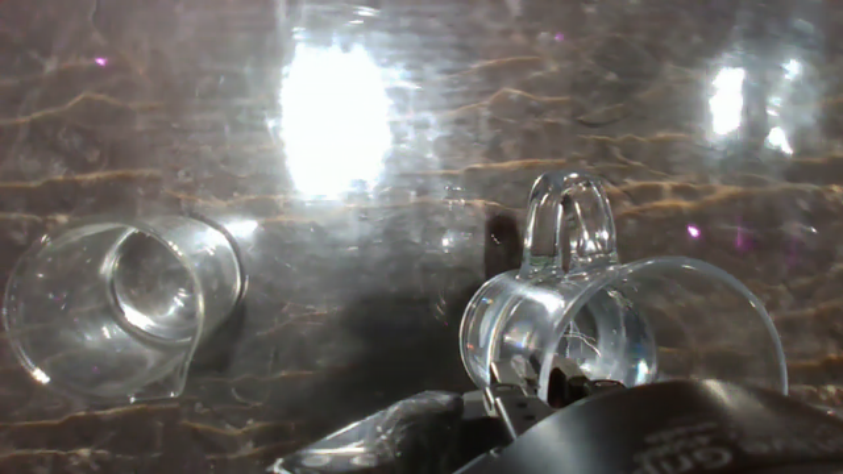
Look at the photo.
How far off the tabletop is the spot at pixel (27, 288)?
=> Approx. 10.4 cm
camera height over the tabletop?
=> Approx. 38.7 cm
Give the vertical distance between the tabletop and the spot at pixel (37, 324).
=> Approx. 10.0 cm
